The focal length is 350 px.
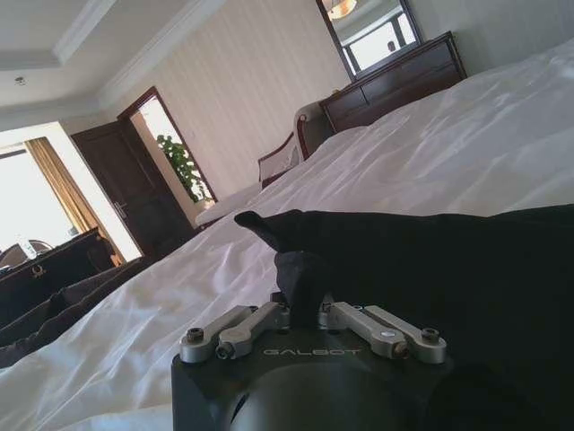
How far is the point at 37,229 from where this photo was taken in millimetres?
3961

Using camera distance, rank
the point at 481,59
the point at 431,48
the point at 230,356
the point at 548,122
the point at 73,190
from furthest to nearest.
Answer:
the point at 73,190, the point at 481,59, the point at 431,48, the point at 548,122, the point at 230,356

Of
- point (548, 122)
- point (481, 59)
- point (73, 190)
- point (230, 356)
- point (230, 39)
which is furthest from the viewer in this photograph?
point (73, 190)

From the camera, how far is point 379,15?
118.36 inches

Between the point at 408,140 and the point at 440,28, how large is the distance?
8.950 feet

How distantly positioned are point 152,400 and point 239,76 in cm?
388.1

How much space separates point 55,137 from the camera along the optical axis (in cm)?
421.9

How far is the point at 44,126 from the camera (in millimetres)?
4086

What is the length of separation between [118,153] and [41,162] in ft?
2.874

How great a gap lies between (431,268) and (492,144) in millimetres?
325

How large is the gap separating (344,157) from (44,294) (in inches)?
110.49

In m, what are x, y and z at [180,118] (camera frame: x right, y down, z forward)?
(-1.260, -1.236, 4.314)

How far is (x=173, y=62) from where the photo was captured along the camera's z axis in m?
4.039

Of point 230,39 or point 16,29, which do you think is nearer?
point 16,29

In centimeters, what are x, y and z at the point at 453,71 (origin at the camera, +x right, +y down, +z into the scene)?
(126.3, -109.1, 258.5)

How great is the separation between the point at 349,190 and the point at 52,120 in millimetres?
4652

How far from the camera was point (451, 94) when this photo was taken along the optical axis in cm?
116.5

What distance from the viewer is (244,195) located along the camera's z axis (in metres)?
3.638

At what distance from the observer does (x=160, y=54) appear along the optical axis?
4031 millimetres

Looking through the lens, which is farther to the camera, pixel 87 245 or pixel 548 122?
pixel 87 245

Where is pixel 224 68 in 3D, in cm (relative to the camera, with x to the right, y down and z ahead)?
(-63.6, -163.0, 380.8)

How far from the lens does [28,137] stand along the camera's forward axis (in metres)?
4.075

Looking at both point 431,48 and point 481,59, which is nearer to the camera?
point 431,48
